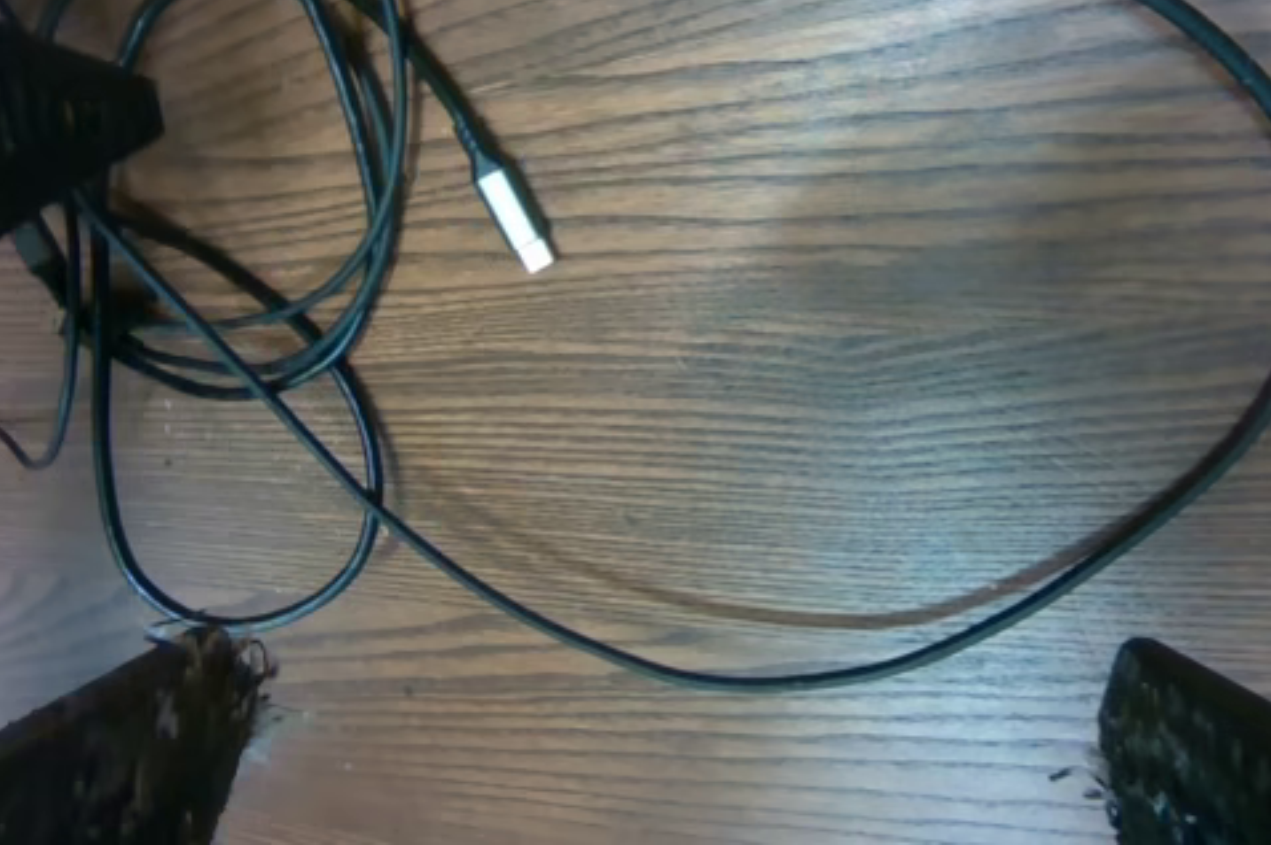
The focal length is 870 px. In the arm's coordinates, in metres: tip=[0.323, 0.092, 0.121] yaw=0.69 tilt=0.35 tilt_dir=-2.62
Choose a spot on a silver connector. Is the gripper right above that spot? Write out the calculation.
Silver connector: at (498, 192)
Where the gripper would land: (871, 325)
Gap right in the image ≈ -0.098 m
Gap up in the image ≈ 0.027 m
Image right, in the arm's axes = (cos(yaw), sin(yaw)) = (cos(0.69), sin(0.69)) = (0.771, 0.637)
Image up, in the arm's axes = (-sin(yaw), cos(yaw)) = (-0.637, 0.771)
Move = gap right × image right + gap up × image up = -0.098 × (0.771, 0.637) + 0.027 × (-0.637, 0.771) = (-0.093, -0.042) m
New position = tip + move = (0.323, 0.092) + (-0.093, -0.042) = (0.230, 0.050) m
Distance to move = √((-0.093)² + (-0.042)²) = 0.102 m
Lined up (within 0.02 m)? 0.102 ≥ 0.02, so no
